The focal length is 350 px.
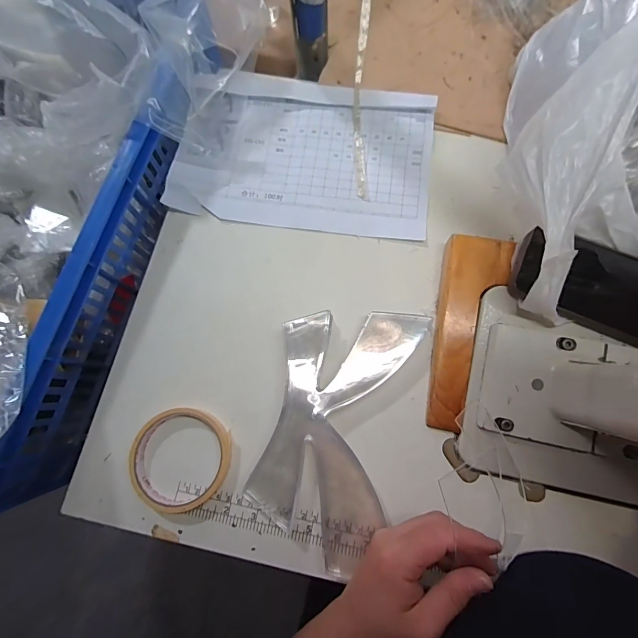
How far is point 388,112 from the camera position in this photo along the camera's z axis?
417mm

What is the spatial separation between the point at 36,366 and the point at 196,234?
19.4 centimetres

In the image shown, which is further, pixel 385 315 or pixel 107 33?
pixel 107 33

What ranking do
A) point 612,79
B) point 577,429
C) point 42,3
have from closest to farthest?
point 612,79, point 577,429, point 42,3

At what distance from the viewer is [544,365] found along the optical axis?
0.324 meters

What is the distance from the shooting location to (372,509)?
0.310 meters

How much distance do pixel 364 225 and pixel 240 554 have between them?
0.346 m

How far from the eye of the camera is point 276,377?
359 millimetres

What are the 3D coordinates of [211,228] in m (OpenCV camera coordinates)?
(-0.121, -0.102, 0.391)

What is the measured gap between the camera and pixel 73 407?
15.23 inches

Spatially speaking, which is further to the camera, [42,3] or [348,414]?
[42,3]

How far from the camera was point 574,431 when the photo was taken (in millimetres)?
315

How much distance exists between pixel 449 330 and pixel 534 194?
135 mm

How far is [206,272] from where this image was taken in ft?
1.239

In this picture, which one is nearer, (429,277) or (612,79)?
(612,79)

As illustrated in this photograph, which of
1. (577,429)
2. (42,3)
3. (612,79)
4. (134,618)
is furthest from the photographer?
(134,618)

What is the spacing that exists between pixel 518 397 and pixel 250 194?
0.351 m

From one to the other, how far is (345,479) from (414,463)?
0.218ft

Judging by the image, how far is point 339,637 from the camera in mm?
242

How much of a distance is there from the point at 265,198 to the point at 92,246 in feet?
0.598

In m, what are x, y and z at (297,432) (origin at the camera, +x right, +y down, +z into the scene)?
(-0.020, 0.104, 0.316)

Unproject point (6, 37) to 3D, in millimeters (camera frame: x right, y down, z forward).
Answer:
(-352, -316, 390)

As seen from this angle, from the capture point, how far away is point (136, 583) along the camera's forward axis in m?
0.990
